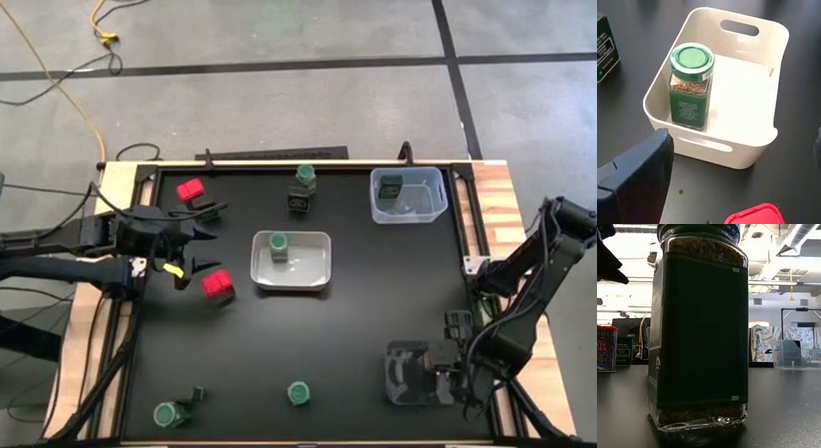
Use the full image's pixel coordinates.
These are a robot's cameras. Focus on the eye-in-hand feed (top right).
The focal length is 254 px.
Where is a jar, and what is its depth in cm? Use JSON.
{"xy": [689, 84], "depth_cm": 25.6}
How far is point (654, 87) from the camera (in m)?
0.27
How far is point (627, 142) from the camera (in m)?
0.32
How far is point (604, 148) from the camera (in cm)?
31.1
